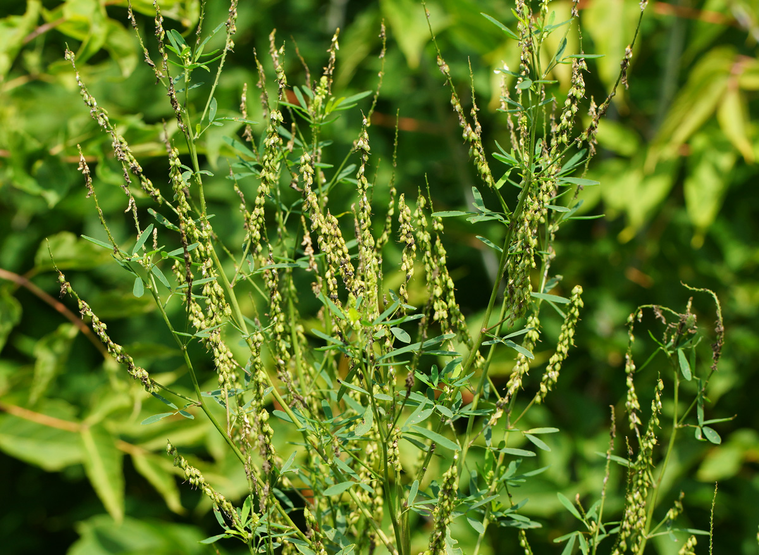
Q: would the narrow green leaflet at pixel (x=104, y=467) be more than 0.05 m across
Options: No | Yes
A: No
